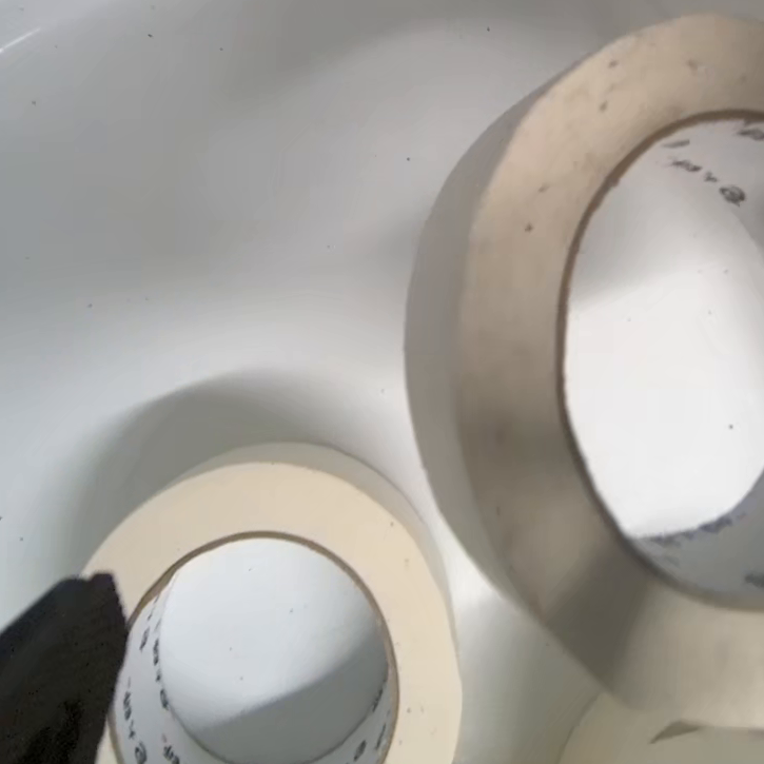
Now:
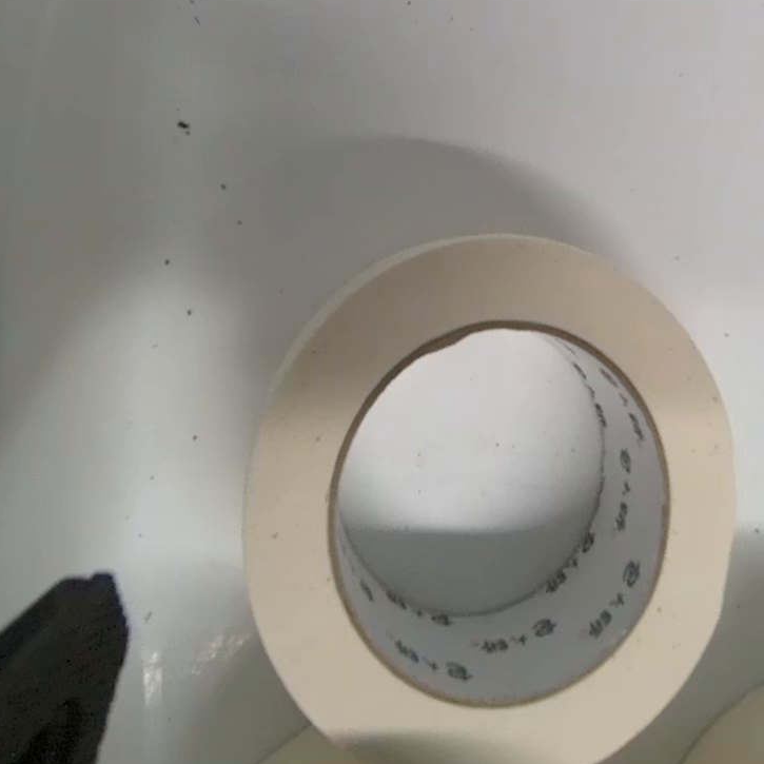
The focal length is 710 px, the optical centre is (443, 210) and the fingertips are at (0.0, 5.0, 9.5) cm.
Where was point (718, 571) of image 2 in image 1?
[448, 658]
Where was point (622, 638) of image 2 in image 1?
[388, 746]
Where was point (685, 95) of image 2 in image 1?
[338, 254]
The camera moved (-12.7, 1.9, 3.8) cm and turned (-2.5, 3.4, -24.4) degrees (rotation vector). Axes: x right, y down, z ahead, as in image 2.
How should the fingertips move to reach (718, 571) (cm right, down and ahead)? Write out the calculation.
In image 1: (448, 658)
Lens distortion: small
Without the rotation = (448, 658) rotated by (2.5, -3.4, 24.4) degrees = (231, 575)
Disparity in x = 231 − 718 = -487 px
Pixels from centre = 231 − 443 = -212 px
Depth = (focal length × move right − pixels from centre × move ahead) ÷ disparity = (710 × (-12.7) − (-212) × 3.8) ÷ (-487) = (-9017 − (-805.6)) ÷ (-487) = -8211.4 ÷ (-487) = 16.9 cm
Right of the camera ≈ 6.5 cm
Down from the camera ≈ 8.1 cm
Offset = (right, down, depth) − fingertips = (6.5, 8.1, 16.9) − (0.0, 5.0, 9.5) = (6.5, 3.1, 7.4) cm
Would closing now pinch that exact spot? no
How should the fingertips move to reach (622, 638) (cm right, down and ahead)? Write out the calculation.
In image 1: (388, 746)
Lens distortion: small
Without the rotation = (388, 746) rotated by (2.5, -3.4, 24.4) degrees = (141, 630)
Disparity in x = 141 − 622 = -481 px
Pixels from centre = 141 − 443 = -302 px
Depth = (focal length × move right − pixels from centre × move ahead) ÷ disparity = (710 × (-12.7) − (-302) × 3.8) ÷ (-481) = (-9017 − (-1147.6)) ÷ (-481) = -7869.4 ÷ (-481) = 16.4 cm
Right of the camera ≈ 4.1 cm
Down from the camera ≈ 9.3 cm
Offset = (right, down, depth) − fingertips = (4.1, 9.3, 16.4) − (0.0, 5.0, 9.5) = (4.1, 4.3, 6.9) cm
Would closing now pinch that exact spot? no
